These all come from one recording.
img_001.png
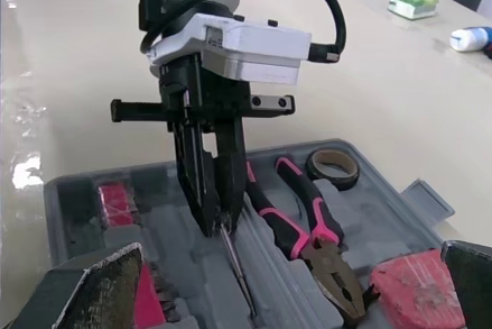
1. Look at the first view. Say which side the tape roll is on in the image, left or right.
right
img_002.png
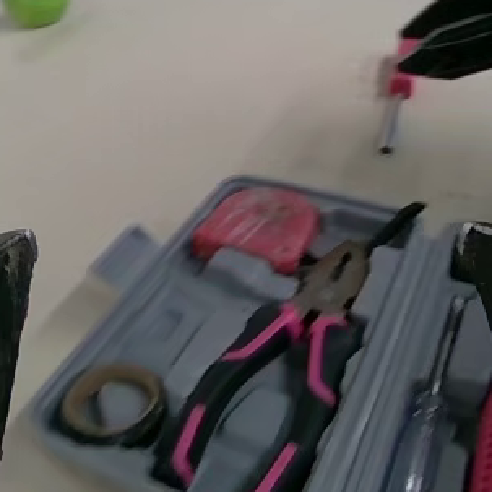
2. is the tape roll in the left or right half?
left
